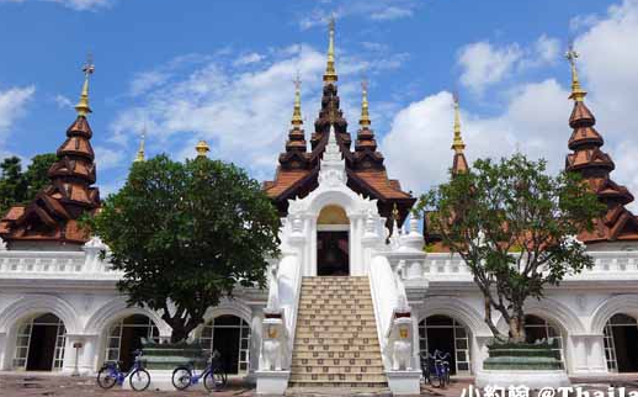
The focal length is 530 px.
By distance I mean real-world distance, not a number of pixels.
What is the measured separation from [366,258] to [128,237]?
30.8 ft

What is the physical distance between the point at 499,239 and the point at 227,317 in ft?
37.7

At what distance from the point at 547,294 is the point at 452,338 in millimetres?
4029

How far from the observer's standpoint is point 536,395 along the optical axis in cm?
1153

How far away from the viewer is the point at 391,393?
37.8ft

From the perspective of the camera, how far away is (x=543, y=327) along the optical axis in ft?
68.2

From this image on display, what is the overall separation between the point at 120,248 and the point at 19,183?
28.7m

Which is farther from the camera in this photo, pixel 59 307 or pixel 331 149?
pixel 331 149

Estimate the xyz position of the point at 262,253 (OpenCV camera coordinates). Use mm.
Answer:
(-1737, 1700, 16358)

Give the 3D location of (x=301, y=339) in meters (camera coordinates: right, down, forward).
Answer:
(-0.48, 3.77, 14.10)

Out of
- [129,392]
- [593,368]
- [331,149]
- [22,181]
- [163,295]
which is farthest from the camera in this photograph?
[22,181]

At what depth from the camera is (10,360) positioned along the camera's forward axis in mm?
20124

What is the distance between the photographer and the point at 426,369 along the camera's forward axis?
15573 millimetres

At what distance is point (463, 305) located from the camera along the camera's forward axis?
64.7 ft

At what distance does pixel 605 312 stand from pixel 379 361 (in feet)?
36.8

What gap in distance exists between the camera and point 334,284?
1737cm

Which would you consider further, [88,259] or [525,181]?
[88,259]

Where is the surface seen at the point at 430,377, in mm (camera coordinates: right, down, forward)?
(3404, 5469, 16059)

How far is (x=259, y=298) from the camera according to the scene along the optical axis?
1595 centimetres

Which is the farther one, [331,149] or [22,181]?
[22,181]

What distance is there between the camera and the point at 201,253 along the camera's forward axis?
587 inches

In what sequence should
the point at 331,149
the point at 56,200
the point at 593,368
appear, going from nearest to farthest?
the point at 593,368
the point at 331,149
the point at 56,200

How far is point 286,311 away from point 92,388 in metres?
5.23
